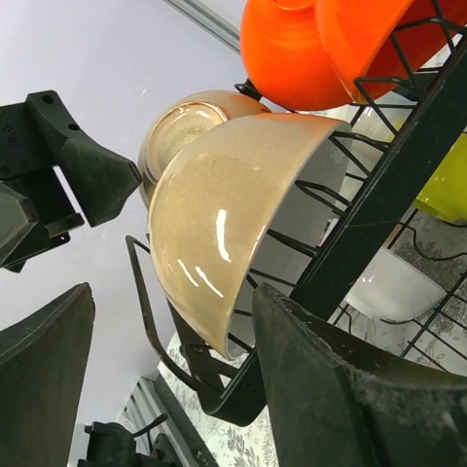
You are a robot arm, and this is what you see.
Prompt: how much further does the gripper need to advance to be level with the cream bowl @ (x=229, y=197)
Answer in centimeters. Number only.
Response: 2.5

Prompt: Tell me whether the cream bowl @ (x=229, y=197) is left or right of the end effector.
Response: right

